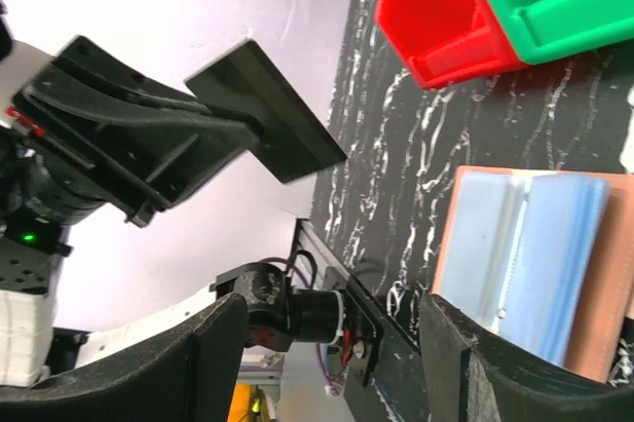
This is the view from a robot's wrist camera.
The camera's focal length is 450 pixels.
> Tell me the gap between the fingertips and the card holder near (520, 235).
approximately 14.9 centimetres
